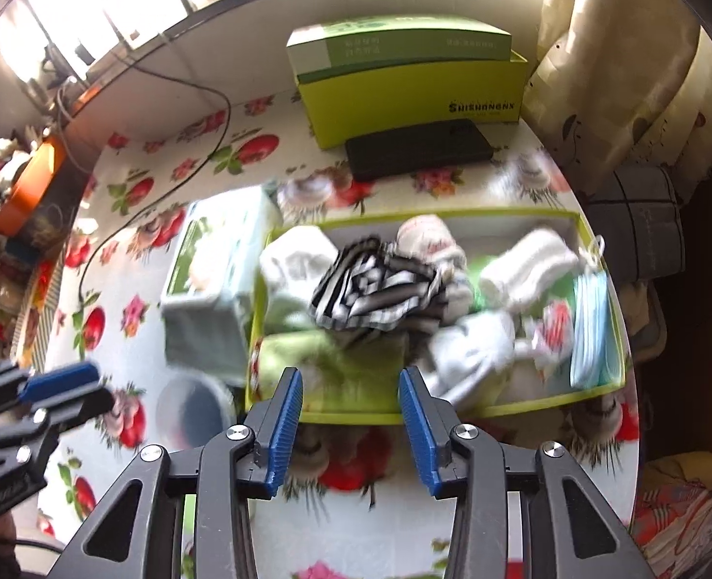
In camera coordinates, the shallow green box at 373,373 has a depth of 182 millimetres.
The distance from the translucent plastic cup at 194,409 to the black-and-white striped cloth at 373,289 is 145 millimetres.
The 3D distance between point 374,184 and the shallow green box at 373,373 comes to 200 millimetres.
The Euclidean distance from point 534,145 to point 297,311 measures 338 millimetres.
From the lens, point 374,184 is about 299 millimetres away.
